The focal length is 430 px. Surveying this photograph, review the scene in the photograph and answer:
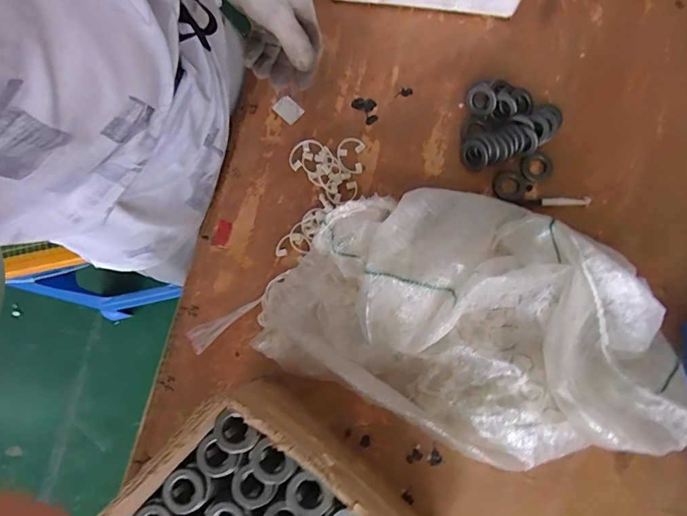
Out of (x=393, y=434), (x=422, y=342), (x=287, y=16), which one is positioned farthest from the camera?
(x=393, y=434)

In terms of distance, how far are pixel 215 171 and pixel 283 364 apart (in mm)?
264

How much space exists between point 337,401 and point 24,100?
1.490 ft

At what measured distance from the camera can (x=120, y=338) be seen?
4.328 ft

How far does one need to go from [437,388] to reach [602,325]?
8.39 inches

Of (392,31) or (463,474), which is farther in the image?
(392,31)

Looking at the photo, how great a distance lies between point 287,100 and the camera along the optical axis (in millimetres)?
640

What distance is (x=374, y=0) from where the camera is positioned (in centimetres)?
65.4

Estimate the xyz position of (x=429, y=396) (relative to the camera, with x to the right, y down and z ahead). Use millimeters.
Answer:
(109, 175, 537)

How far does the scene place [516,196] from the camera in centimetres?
59.6

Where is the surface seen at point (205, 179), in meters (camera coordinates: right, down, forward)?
(-0.177, -0.101, 0.558)

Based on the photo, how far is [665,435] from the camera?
0.482m

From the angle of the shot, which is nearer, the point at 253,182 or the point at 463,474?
the point at 463,474

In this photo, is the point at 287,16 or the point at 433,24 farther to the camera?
the point at 433,24

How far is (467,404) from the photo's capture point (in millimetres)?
520

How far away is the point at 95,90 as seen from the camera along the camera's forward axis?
1.072ft

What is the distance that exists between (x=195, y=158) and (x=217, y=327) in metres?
0.221

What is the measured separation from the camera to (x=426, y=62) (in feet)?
2.166

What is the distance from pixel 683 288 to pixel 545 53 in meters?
0.426

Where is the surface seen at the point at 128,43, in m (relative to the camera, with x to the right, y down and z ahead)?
(-0.164, -0.164, 0.334)

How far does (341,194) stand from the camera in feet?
1.981

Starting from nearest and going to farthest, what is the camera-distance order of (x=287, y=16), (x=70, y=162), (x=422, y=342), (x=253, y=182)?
(x=70, y=162) < (x=287, y=16) < (x=422, y=342) < (x=253, y=182)

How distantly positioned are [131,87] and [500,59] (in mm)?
549
